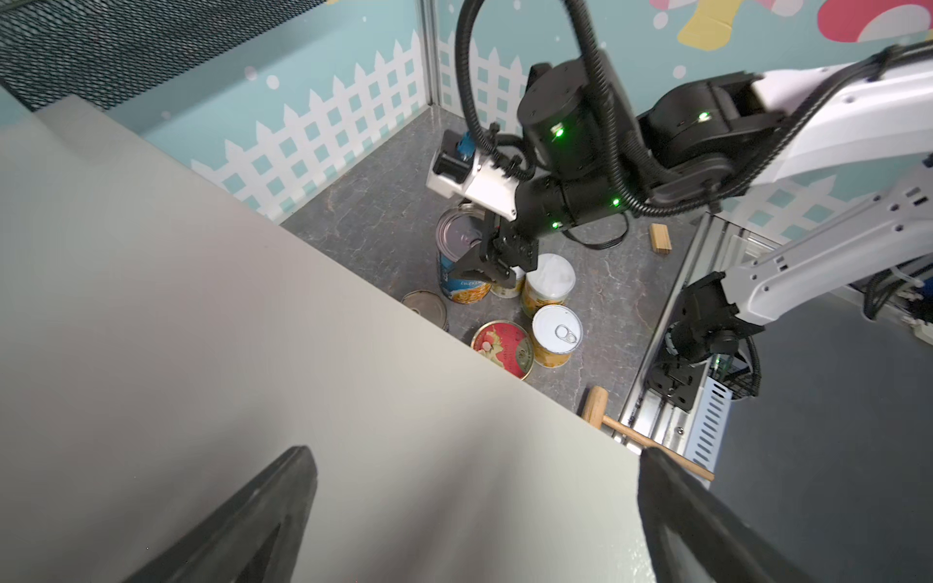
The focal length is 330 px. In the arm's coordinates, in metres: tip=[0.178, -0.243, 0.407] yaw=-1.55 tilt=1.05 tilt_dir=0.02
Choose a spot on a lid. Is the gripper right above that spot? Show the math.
Lid: pixel (555, 324)
Spot straight below the gripper: (468, 482)
Error right in the image ≈ 0.133 m
Error up in the image ≈ 0.209 m
Image right, in the arm's axes = (cos(yaw), sin(yaw)) = (cos(-1.55), sin(-1.55)) = (0.021, -1.000)
Image up, in the arm's axes = (-sin(yaw), cos(yaw)) = (1.000, 0.021)
Move = error right × image right + error up × image up = 0.133 × (0.021, -1.000) + 0.209 × (1.000, 0.021) = (0.212, -0.129) m
Goal = tip + move = (0.178, -0.243) + (0.212, -0.129) = (0.390, -0.372) m
Distance to move = √(0.212² + (-0.129)²) = 0.248 m
Lined up (within 0.02 m)? 0.248 ≥ 0.02, so no
